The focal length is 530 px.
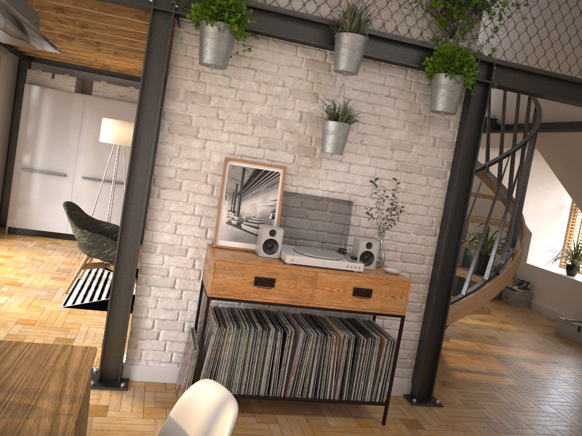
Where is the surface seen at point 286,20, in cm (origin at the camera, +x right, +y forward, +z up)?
(-3, 337, 128)

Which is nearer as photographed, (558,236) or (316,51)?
(316,51)

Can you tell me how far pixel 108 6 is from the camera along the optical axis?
3.61m

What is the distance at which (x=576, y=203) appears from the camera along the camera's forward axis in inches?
257

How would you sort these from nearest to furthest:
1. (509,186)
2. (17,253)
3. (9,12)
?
(9,12) → (509,186) → (17,253)

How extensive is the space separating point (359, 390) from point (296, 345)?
512 millimetres

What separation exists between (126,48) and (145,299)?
9.55ft

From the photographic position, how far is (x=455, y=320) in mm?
4168

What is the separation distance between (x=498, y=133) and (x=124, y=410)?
18.3 ft

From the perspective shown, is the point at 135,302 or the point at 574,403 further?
the point at 574,403

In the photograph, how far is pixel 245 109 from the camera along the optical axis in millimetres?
3436

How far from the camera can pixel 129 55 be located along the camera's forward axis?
18.6ft

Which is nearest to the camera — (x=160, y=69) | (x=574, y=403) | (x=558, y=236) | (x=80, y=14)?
(x=160, y=69)

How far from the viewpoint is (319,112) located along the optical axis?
3.56m

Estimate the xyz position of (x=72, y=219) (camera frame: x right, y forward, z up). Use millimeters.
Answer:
(-2058, 4990, -13)

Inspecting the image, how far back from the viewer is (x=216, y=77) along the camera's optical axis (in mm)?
3361

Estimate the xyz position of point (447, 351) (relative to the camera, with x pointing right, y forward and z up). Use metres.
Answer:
(1.52, 5.23, -1.30)

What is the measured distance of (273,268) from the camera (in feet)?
10.4

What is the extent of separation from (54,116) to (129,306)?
460 cm

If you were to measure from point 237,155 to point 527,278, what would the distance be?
6.28 meters

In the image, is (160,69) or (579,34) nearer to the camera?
(160,69)

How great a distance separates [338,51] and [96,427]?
102 inches

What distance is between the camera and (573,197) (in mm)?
6475
